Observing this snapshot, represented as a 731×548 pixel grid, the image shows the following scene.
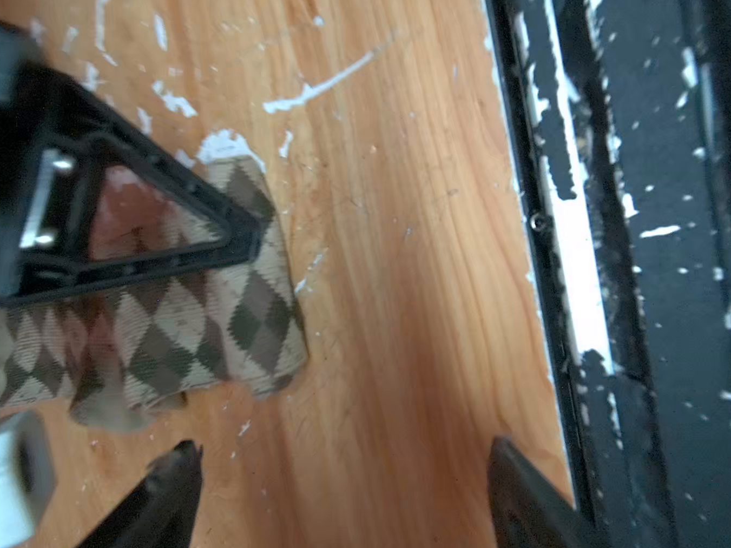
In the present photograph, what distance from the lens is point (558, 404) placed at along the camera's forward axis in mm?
131

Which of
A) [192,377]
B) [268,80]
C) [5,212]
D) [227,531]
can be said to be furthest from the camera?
[227,531]

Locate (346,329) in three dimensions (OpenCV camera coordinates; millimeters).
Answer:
(-8, 21, 154)

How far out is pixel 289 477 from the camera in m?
0.180

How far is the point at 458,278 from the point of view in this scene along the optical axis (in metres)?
0.134

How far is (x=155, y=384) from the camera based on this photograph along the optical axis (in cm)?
16.5

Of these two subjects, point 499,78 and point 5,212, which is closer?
point 5,212

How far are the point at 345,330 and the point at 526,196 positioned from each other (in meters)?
0.083

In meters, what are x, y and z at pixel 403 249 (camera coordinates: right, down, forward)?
(0.014, -0.009, 0.139)

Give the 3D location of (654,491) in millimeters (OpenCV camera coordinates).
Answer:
(92, 65, 128)

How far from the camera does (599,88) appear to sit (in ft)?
0.367

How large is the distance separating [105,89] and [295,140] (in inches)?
4.82

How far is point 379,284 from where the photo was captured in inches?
5.70

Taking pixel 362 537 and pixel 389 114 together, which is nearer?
pixel 389 114

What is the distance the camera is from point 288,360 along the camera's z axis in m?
0.141

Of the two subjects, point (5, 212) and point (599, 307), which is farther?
point (599, 307)

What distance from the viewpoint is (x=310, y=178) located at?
0.481 feet

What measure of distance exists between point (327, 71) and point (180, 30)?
8.0cm

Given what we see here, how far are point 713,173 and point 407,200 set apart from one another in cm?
8.5

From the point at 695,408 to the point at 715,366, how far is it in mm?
13

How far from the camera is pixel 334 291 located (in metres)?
0.152

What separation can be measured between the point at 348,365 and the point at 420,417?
0.111 ft

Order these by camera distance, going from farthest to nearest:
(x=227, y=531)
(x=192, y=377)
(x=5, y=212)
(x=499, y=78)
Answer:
(x=227, y=531)
(x=192, y=377)
(x=499, y=78)
(x=5, y=212)
